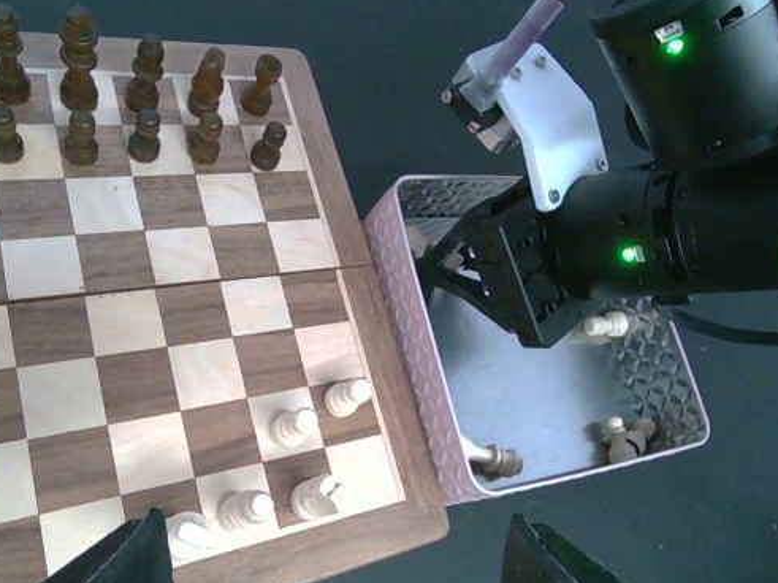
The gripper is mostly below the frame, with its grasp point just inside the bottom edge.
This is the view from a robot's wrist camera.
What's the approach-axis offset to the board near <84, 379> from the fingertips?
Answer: Around 15.3 cm.
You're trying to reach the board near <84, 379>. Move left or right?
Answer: Left.
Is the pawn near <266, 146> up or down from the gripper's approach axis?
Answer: Up.
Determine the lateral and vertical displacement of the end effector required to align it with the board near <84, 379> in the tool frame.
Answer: Left: 10.8 cm, down: 5.6 cm.
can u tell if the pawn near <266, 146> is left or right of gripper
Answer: Left.
